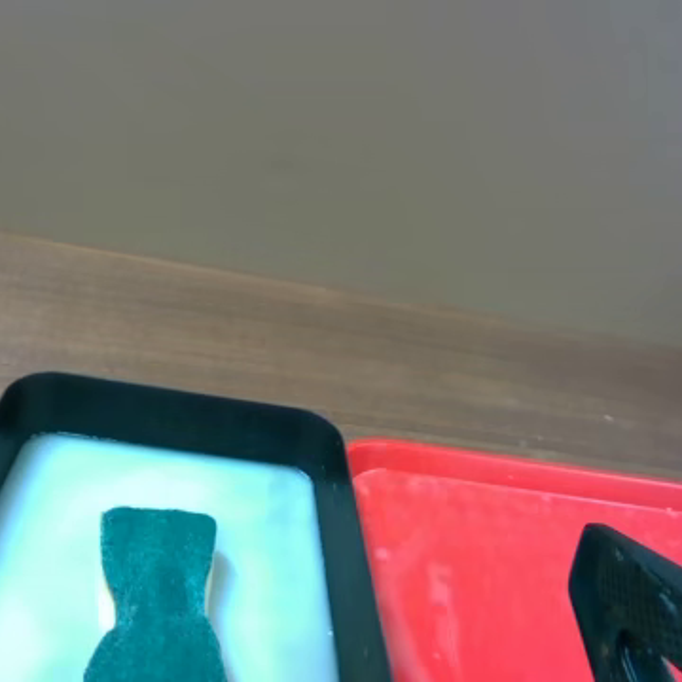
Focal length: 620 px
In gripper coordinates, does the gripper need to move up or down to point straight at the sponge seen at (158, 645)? Down
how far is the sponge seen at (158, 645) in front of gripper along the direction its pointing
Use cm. 8.7cm
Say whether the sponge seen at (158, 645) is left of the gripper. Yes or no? Yes
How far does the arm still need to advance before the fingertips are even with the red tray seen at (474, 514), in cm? 21.7cm
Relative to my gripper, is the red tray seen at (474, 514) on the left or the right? Right
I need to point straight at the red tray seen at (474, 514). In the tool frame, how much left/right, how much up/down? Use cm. 12.6cm right, 18.4cm down
